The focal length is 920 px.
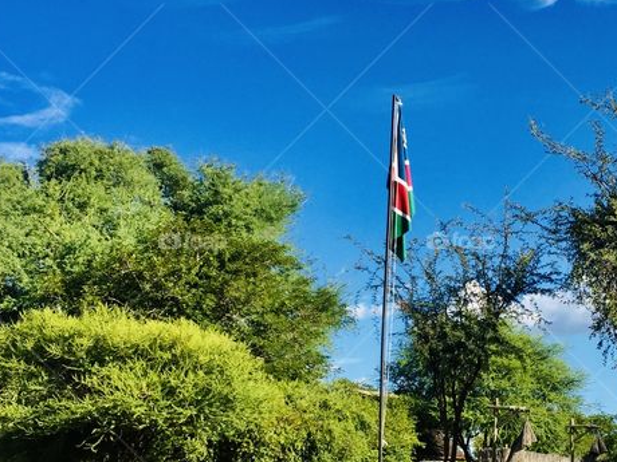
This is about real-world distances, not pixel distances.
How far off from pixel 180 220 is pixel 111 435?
13365 millimetres

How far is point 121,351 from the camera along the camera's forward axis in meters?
29.5

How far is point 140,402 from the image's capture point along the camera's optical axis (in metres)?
28.0

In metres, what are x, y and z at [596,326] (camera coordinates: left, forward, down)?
(-6.19, 19.26, 2.03)

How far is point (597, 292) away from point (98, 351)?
56.0 feet

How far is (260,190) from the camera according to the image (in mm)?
45547

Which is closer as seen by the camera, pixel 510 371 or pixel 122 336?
pixel 122 336

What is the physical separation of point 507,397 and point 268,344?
68.8 ft

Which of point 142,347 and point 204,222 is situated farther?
point 204,222

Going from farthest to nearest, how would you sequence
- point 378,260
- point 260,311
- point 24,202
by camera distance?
point 24,202 > point 260,311 > point 378,260

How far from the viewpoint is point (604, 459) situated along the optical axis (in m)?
33.7

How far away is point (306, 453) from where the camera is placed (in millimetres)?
28599

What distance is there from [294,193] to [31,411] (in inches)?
827

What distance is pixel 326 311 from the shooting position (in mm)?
40023

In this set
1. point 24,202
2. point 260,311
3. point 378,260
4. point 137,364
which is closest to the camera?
point 378,260

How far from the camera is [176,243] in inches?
1463

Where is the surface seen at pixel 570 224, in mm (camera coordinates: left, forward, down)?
(-5672, 19607, -170)

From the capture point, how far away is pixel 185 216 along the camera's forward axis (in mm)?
43944

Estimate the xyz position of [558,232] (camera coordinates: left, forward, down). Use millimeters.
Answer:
(-5504, 19961, 6)

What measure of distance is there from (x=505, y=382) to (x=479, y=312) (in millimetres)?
30759

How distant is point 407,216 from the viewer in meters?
14.9

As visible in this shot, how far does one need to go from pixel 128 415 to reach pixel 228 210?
17.2 m

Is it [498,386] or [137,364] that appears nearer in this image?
[137,364]
